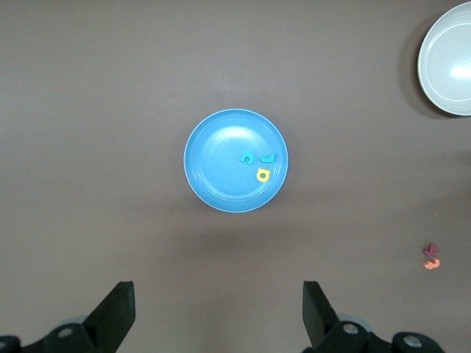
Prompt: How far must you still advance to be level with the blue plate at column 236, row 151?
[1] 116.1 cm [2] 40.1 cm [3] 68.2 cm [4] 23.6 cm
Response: 2

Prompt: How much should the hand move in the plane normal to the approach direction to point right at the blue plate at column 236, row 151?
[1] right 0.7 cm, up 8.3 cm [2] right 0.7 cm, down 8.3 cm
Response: 1

